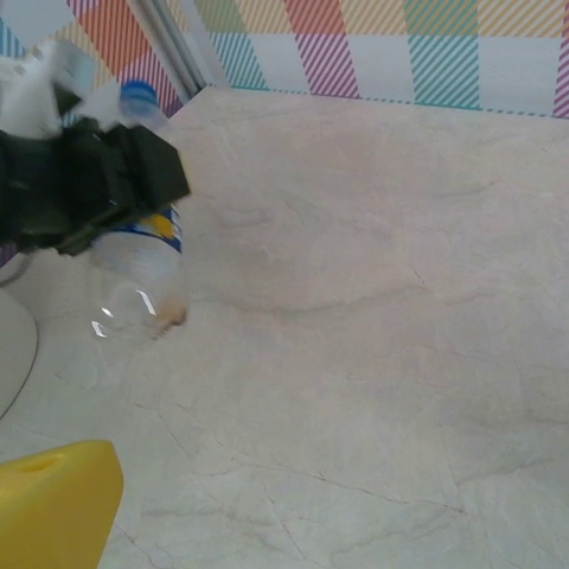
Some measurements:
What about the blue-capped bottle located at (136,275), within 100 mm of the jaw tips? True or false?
false
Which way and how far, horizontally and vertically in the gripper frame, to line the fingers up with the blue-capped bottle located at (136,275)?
left 131 mm and down 49 mm
